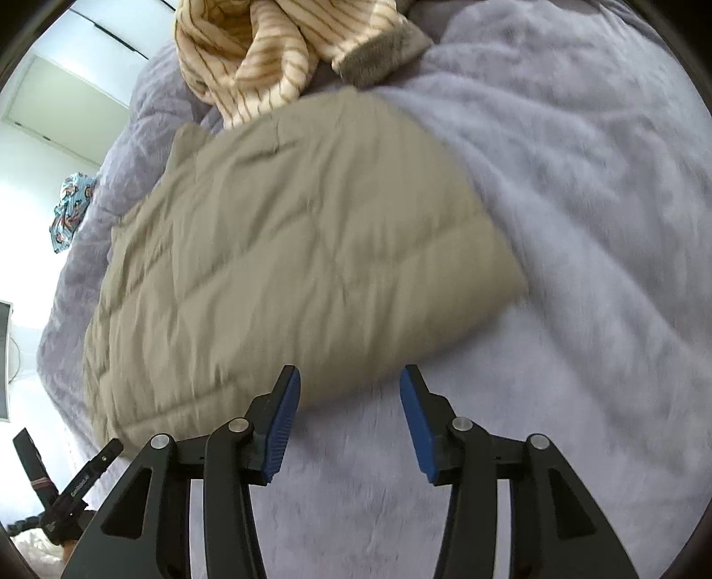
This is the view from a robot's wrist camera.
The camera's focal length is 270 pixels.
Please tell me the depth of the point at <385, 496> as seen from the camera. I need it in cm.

Around 12.9 cm.

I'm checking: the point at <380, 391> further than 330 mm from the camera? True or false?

False.

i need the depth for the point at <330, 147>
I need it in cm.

Around 16.9 cm.

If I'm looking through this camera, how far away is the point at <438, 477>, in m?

Around 0.062 m.

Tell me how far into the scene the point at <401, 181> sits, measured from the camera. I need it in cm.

Around 15.0 cm.

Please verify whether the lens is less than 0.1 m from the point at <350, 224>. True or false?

False.

